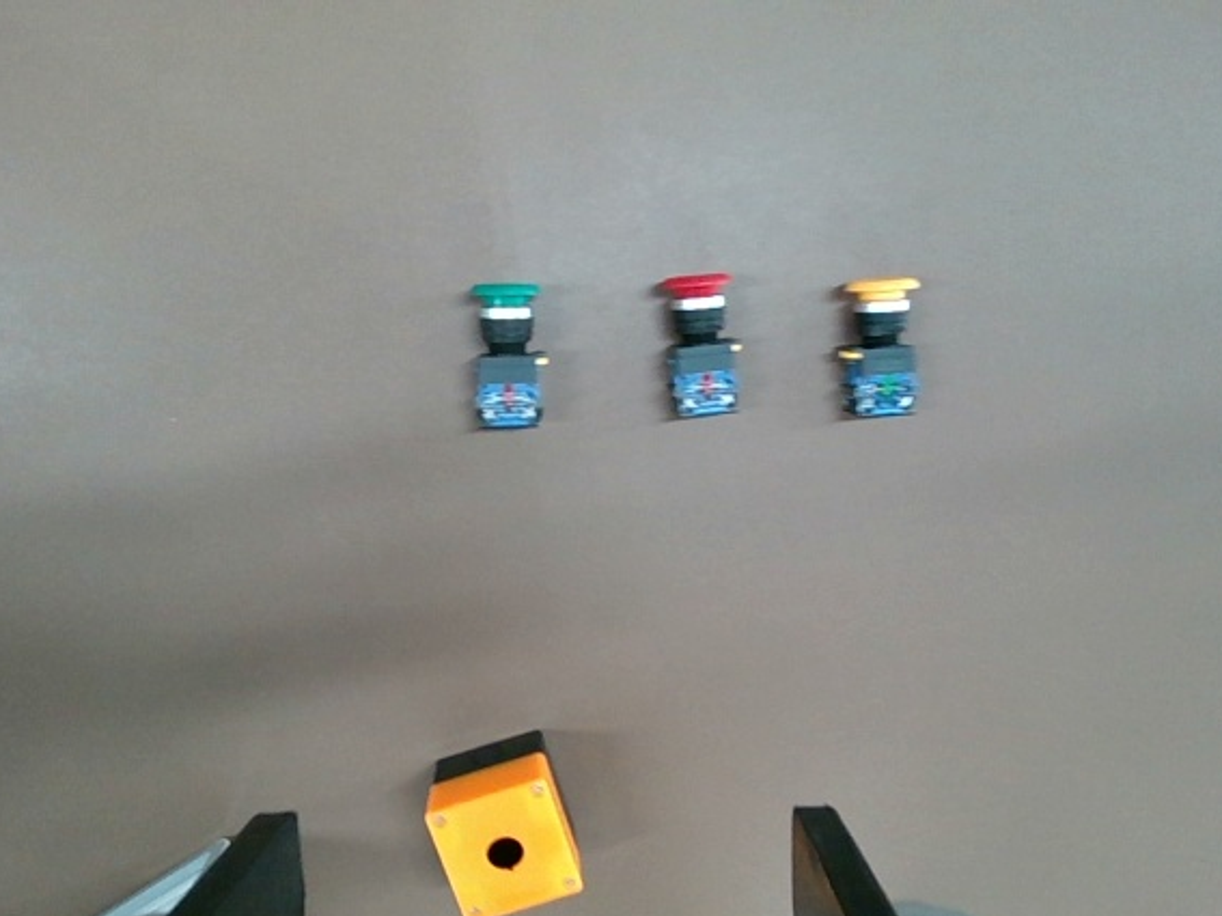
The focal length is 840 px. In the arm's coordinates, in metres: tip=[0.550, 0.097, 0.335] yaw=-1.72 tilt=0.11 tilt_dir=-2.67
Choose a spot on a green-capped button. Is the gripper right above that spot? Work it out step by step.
Green-capped button: at (505, 345)
Going straight down, the gripper lands at: (539, 503)
Offset right in the picture ≈ -0.017 m
Offset up in the picture ≈ 0.092 m
Picture right, in the arm's axes = (cos(yaw), sin(yaw)) = (cos(-1.72), sin(-1.72)) = (-0.149, -0.989)
Picture up, in the arm's axes = (-sin(yaw), cos(yaw)) = (0.989, -0.149)
Move = offset right × picture right + offset up × picture up = -0.017 × (-0.149, -0.989) + 0.092 × (0.989, -0.149) = (0.094, 0.003) m
New position = tip + move = (0.550, 0.097) + (0.094, 0.003) = (0.644, 0.100) m
Length of the move = √(0.094² + 0.003²) = 0.094 m
Lined up (within 0.02 m)? 0.094 ≥ 0.02, so no
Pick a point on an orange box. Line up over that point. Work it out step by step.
Orange box: at (501, 824)
Going straight down, the gripper lands at: (539, 503)
Offset right in the picture ≈ -0.026 m
Offset up in the picture ≈ -0.174 m
Picture right, in the arm's axes = (cos(yaw), sin(yaw)) = (cos(-1.72), sin(-1.72)) = (-0.149, -0.989)
Picture up, in the arm's axes = (-sin(yaw), cos(yaw)) = (0.989, -0.149)
Move = offset right × picture right + offset up × picture up = -0.026 × (-0.149, -0.989) + (-0.174) × (0.989, -0.149) = (-0.168, 0.052) m
New position = tip + move = (0.550, 0.097) + (-0.168, 0.052) = (0.382, 0.149) m
Length of the move = √((-0.168)² + 0.052²) = 0.176 m
Lined up before moving (within 0.02 m)? 0.176 ≥ 0.02, so no
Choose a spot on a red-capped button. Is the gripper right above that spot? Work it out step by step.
Red-capped button: at (697, 345)
Going straight down, the gripper lands at: (539, 503)
Offset right in the picture ≈ 0.089 m
Offset up in the picture ≈ 0.090 m
Picture right, in the arm's axes = (cos(yaw), sin(yaw)) = (cos(-1.72), sin(-1.72)) = (-0.149, -0.989)
Picture up, in the arm's axes = (-sin(yaw), cos(yaw)) = (0.989, -0.149)
Move = offset right × picture right + offset up × picture up = 0.089 × (-0.149, -0.989) + 0.090 × (0.989, -0.149) = (0.076, -0.101) m
New position = tip + move = (0.550, 0.097) + (0.076, -0.101) = (0.626, -0.004) m
Length of the move = √(0.076² + (-0.101)²) = 0.126 m
Lined up (within 0.02 m)? 0.126 ≥ 0.02, so no
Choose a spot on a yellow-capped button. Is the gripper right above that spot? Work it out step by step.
Yellow-capped button: at (882, 345)
Going straight down, the gripper lands at: (539, 503)
Offset right in the picture ≈ 0.198 m
Offset up in the picture ≈ 0.090 m
Picture right, in the arm's axes = (cos(yaw), sin(yaw)) = (cos(-1.72), sin(-1.72)) = (-0.149, -0.989)
Picture up, in the arm's axes = (-sin(yaw), cos(yaw)) = (0.989, -0.149)
Move = offset right × picture right + offset up × picture up = 0.198 × (-0.149, -0.989) + 0.090 × (0.989, -0.149) = (0.060, -0.209) m
New position = tip + move = (0.550, 0.097) + (0.060, -0.209) = (0.610, -0.112) m
Length of the move = √(0.060² + (-0.209)²) = 0.217 m
Lined up (within 0.02 m)? 0.217 ≥ 0.02, so no
